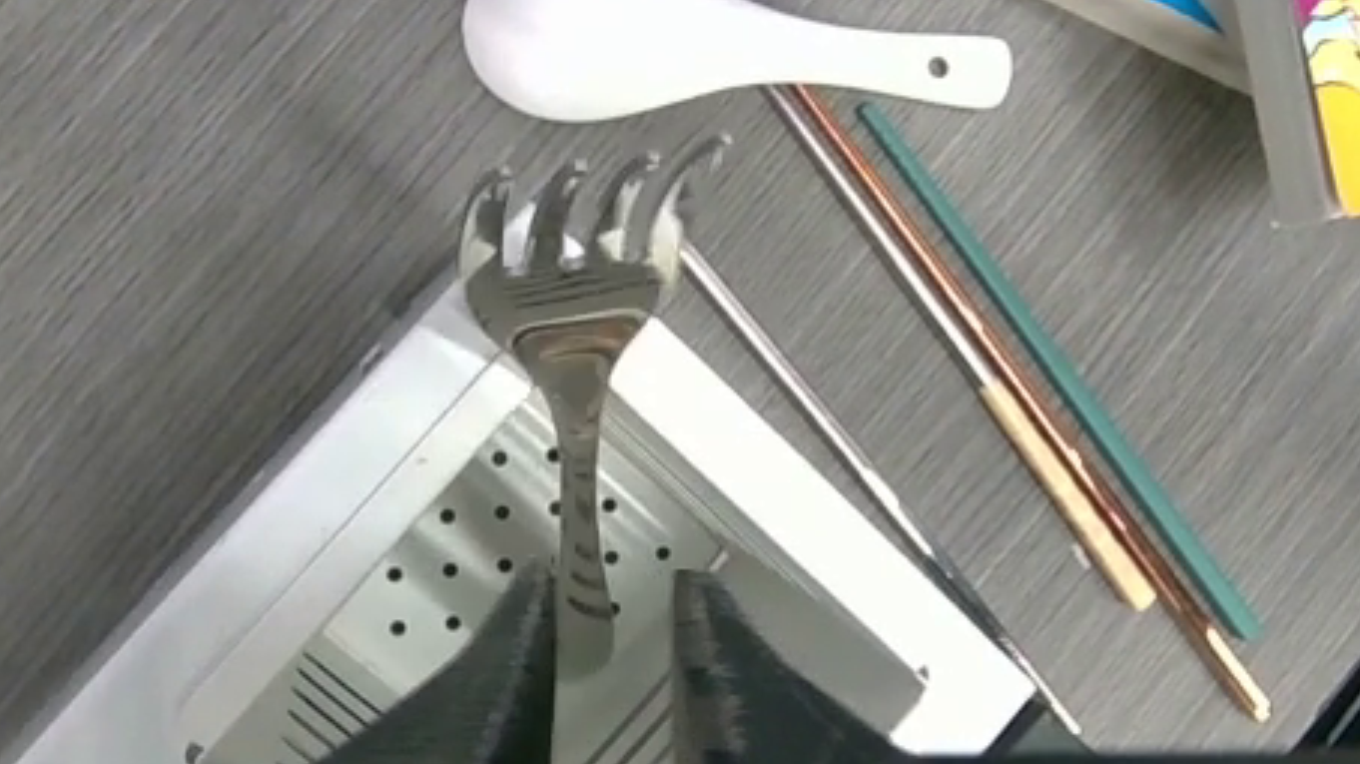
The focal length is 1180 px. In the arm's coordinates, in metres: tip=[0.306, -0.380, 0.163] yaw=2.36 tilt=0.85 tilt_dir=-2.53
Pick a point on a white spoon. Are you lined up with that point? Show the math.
White spoon: at (630, 37)
Spot straight below the gripper: (523, 496)
Error right in the image ~ 0.024 m
Error up in the image ~ 0.105 m
Image right, in the arm's axes = (cos(yaw), sin(yaw)) = (cos(2.36), sin(2.36)) = (-0.710, 0.704)
Image up, in the arm's axes = (-sin(yaw), cos(yaw)) = (-0.704, -0.710)
Move = error right * image right + error up * image up = 0.024 * (-0.710, 0.704) + 0.105 * (-0.704, -0.710) = (-0.091, -0.058) m
New position = tip + move = (0.306, -0.380) + (-0.091, -0.058) = (0.215, -0.438) m
Distance to move = sqrt((-0.091)**2 + (-0.058)**2) = 0.108 m
Lined up (within 0.02 m)? 0.108 >= 0.02, so no
